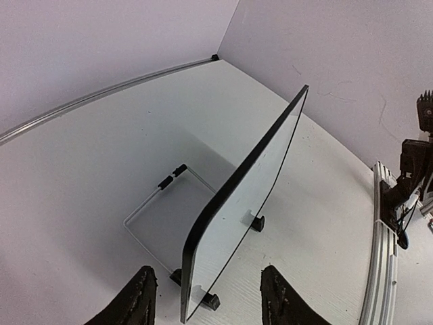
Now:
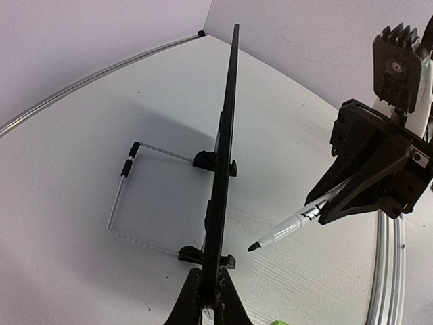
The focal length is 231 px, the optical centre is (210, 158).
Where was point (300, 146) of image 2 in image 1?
[301, 179]
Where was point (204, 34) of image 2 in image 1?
[218, 58]
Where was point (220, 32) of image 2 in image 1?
[234, 58]
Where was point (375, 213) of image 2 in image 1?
[369, 249]
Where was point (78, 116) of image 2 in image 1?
[88, 129]
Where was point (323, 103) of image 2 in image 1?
[328, 137]
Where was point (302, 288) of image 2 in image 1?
hidden
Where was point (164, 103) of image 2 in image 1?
[172, 125]
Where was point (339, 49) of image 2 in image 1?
[348, 83]
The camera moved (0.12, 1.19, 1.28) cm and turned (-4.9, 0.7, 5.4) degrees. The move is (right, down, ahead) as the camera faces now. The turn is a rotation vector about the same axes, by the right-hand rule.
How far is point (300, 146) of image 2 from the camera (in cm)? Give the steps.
In image 1: (301, 179)
Lens distortion: too large to triangulate
Depth by eye ≈ 49.6 cm
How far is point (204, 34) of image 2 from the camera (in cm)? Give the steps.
In image 1: (218, 58)
Lens distortion: too large to triangulate
Depth by eye ≈ 81.8 cm
